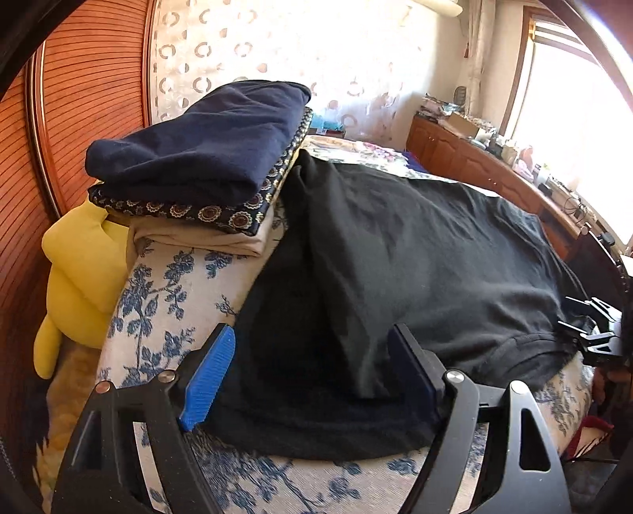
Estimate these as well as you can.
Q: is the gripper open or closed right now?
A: it's open, with its two jaws spread apart.
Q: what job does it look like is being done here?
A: it looks like laundry is being folded and stacked on the bed.
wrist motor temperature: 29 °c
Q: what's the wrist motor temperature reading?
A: 29 °c
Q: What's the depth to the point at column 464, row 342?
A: About 15.2 cm
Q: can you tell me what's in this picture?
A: a bedroom seen from a gripper's camera, with a dark shirt-like garment spread on a floral bed, a stack of folded fabric, a yellow plush-looking thing and a cluttered wooden cabinet by the window.
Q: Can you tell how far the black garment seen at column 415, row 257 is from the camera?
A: About 21.0 cm
